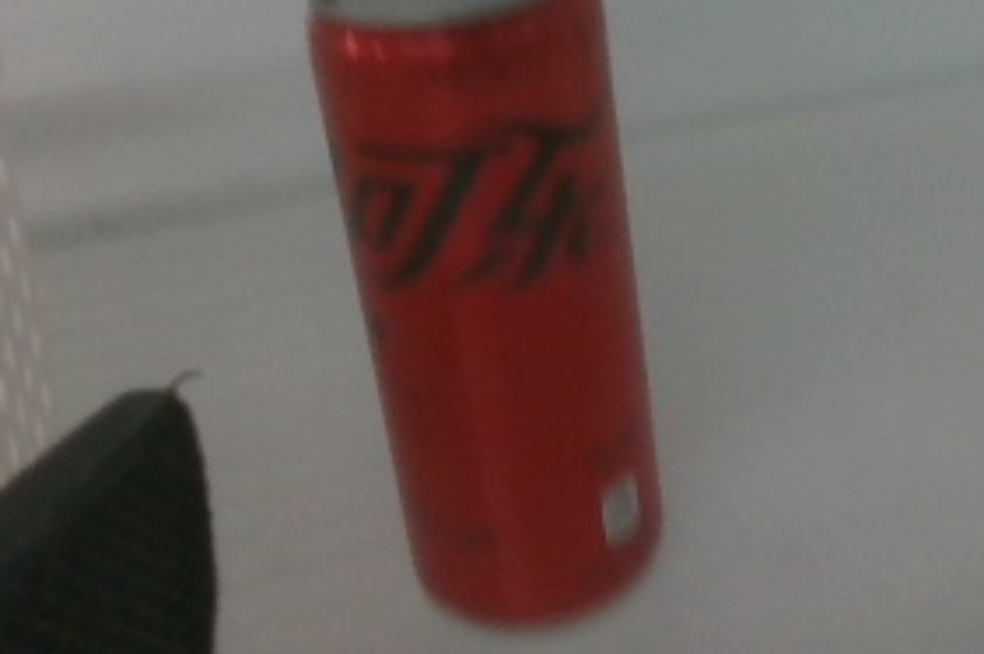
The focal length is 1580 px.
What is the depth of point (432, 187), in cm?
29.0
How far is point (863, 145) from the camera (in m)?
0.552
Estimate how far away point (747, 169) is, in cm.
54.2
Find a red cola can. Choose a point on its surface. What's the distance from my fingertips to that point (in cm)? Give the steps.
Where the fingertips would meet: pixel (701, 477), depth ≈ 11.9 cm
Red cola can: pixel (495, 281), depth ≈ 30.0 cm
Forward = object depth - fingertip depth = 30.0 - 11.9 = 18.1 cm
Right of the fingertips ≈ -3.3 cm
Down from the fingertips ≈ 0.6 cm
Distance = sqrt(forward^2 + right^2 + down^2) = sqrt(18.1^2 + (-3.3)^2 + 0.6^2) = 18.4 cm
